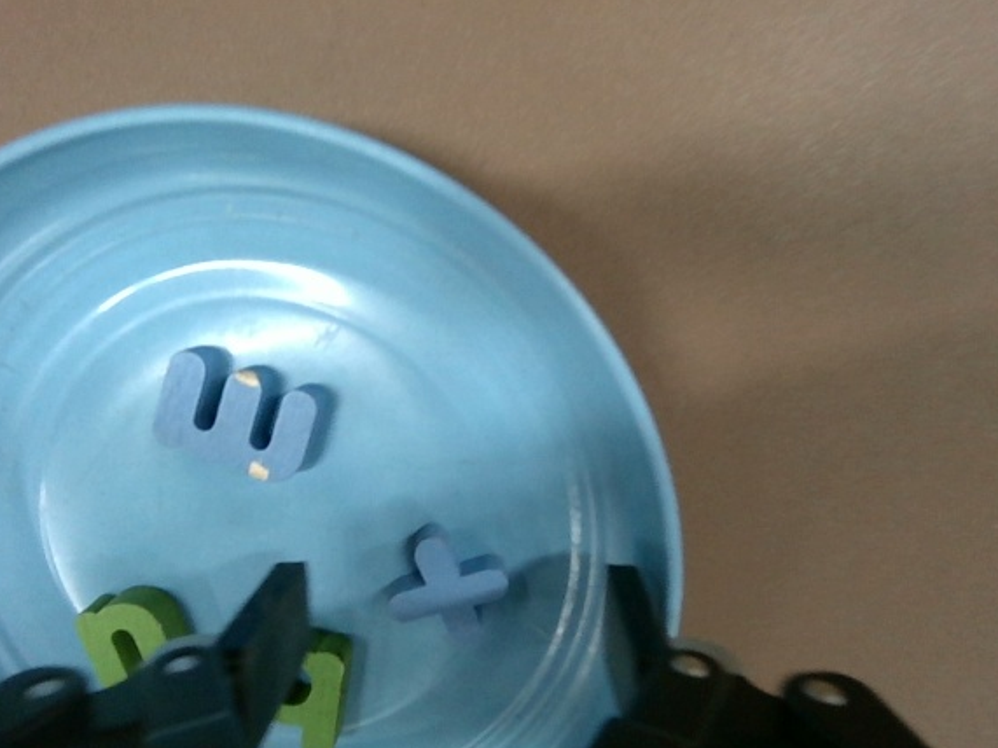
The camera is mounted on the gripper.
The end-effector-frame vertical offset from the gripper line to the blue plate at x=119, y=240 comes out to nine centimetres up.
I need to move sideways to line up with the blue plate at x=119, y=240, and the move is eight centimetres to the left.
